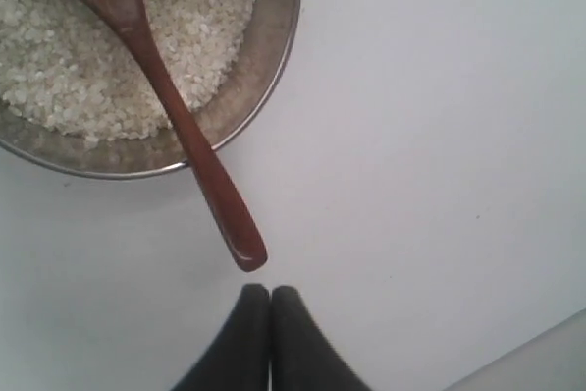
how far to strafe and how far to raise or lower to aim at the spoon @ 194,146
Left: 29 mm, up: 30 mm
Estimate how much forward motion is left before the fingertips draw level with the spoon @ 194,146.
89 mm
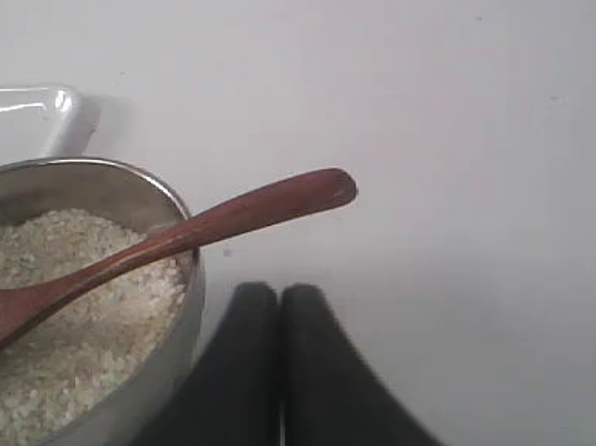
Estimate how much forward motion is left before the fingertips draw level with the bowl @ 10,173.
195 mm
